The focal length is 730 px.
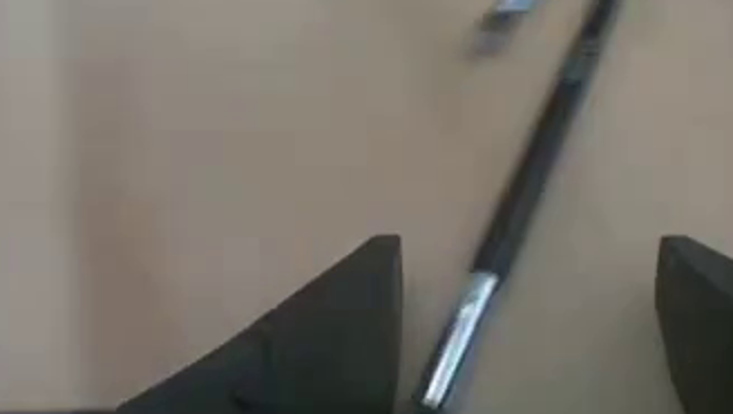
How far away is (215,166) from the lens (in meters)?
0.13

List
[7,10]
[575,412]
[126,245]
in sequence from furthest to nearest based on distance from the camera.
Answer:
1. [7,10]
2. [126,245]
3. [575,412]

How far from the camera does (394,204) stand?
0.12 metres

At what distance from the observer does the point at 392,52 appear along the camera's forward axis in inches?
5.56

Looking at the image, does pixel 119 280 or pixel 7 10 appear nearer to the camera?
pixel 119 280

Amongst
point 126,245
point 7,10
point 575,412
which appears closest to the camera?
point 575,412

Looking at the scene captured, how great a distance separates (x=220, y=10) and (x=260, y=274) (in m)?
0.06

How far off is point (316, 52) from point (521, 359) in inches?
2.82

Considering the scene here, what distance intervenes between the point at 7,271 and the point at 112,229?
0.02 metres

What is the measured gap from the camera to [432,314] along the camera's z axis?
11.3cm

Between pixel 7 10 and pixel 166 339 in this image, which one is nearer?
pixel 166 339

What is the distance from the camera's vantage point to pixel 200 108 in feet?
0.46

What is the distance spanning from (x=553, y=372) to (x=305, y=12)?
0.286 feet

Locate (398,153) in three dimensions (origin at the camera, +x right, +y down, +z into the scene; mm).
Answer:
(6, -10, 129)

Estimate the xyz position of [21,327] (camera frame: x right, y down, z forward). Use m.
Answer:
(-0.052, 0.018, 0.120)

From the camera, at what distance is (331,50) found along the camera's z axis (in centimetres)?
14.3

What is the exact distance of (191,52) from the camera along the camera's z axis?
14.6cm

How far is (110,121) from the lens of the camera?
0.457ft

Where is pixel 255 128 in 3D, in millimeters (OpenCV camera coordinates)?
(-20, -14, 135)

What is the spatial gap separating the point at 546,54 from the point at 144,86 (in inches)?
3.05

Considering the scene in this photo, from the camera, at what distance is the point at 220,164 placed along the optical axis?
0.432 feet

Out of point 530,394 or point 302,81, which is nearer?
point 530,394

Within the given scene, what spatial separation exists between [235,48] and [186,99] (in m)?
0.01
